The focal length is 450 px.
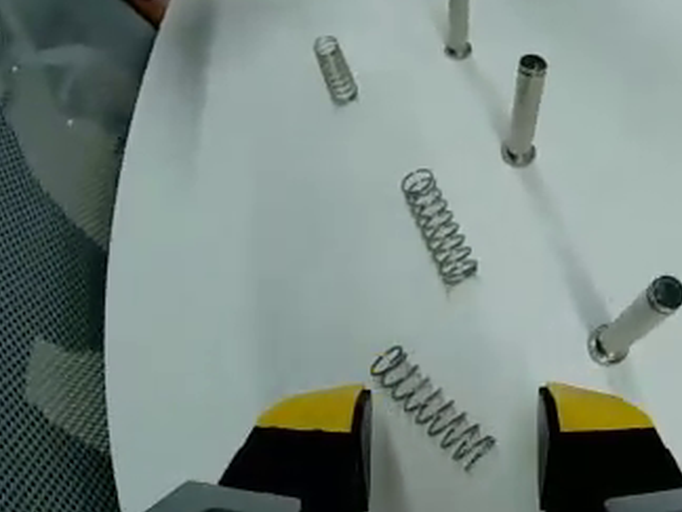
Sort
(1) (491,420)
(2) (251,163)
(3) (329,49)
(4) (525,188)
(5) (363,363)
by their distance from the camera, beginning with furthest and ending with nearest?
(3) (329,49)
(2) (251,163)
(4) (525,188)
(5) (363,363)
(1) (491,420)

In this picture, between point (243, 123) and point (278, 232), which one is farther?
point (243, 123)

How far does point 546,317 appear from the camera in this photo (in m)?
0.162

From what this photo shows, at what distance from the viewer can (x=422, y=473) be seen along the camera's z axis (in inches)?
5.74

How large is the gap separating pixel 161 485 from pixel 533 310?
17.2cm

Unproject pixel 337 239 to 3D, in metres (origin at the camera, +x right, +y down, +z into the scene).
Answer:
(-0.001, -0.007, 0.198)

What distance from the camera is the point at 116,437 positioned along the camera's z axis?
0.571 feet

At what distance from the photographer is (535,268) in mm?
172

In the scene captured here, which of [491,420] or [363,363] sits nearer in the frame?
[491,420]

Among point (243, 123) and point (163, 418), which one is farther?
point (243, 123)

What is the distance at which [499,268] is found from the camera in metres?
0.176

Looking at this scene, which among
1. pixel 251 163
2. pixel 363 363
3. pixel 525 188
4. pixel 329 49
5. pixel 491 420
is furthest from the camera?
pixel 329 49

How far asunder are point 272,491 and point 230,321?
121 mm

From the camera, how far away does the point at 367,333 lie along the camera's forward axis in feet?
0.576

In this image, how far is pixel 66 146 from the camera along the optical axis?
0.244 metres

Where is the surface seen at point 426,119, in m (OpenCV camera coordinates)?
(0.044, -0.072, 0.222)

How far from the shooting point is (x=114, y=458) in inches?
6.68

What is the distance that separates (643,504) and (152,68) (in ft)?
1.206

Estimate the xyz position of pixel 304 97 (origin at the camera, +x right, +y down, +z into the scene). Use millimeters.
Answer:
(-24, -90, 248)

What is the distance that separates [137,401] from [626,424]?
0.612ft

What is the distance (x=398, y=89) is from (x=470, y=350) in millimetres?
151

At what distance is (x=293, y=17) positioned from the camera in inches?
11.68

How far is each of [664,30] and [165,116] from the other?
0.356m
